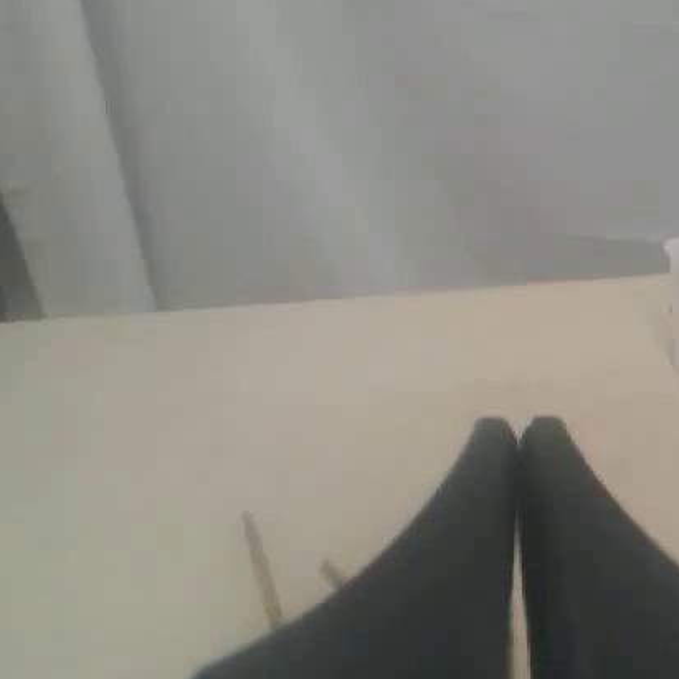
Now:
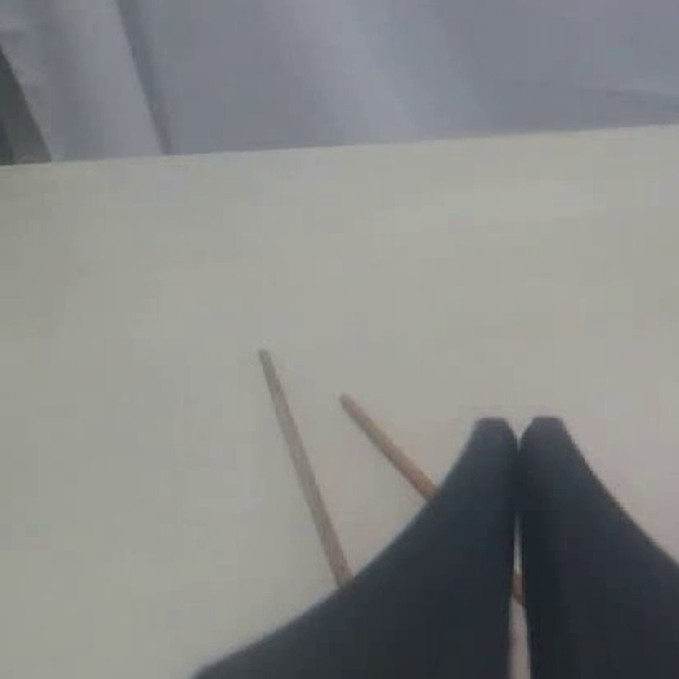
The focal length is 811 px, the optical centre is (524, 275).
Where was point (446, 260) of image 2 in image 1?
[431, 415]
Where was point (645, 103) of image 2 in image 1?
[624, 254]
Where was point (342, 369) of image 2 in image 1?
[324, 532]
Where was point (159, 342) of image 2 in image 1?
[141, 506]
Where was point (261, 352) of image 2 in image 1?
[244, 515]
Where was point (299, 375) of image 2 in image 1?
[280, 540]
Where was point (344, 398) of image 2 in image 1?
[327, 567]
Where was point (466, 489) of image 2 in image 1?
on the gripper
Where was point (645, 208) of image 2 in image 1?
[625, 361]
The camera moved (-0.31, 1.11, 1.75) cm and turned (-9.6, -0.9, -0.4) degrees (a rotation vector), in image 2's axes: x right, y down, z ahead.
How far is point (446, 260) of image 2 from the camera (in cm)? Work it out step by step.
Same point in image 1: (431, 415)
Lens distortion: small
Without the rotation = (431, 415) rotated by (9.6, 0.9, 0.4) degrees = (445, 277)
Disparity in y = 277 - 260 = 17 px
Pixels from centre = 277 - 275 = 2 px
Depth = (focal length * move down - pixels from centre * move ahead) / disparity = (811 * 1.11 - 2 * 1.75) / 17 = (900.21 - 3.5) / 17 = 896.71 / 17 = 52.7 cm
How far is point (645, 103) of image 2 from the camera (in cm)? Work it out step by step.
Same point in image 1: (624, 254)
Lens distortion: small
Without the rotation = (624, 254) rotated by (9.6, 0.9, 0.4) degrees = (640, 117)
Disparity in y = 117 - 103 = 14 px
Pixels from centre = 117 - 275 = -158 px
Depth = (focal length * move down - pixels from centre * move ahead) / disparity = (811 * 1.11 - (-158) * 1.75) / 14 = (900.21 - (-276.5)) / 14 = 1176.71 / 14 = 84.1 cm
